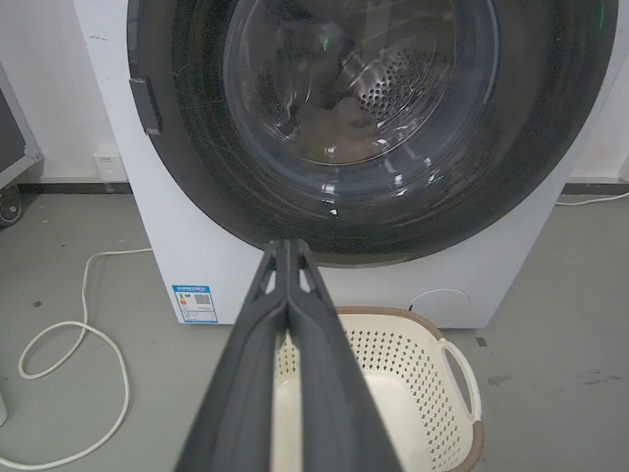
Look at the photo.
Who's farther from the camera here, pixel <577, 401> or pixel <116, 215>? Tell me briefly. pixel <116, 215>
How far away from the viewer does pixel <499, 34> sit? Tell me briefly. Maybe 35.2 centimeters.
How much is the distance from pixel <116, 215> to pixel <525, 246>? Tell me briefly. Somewhere around 108.6 centimeters.
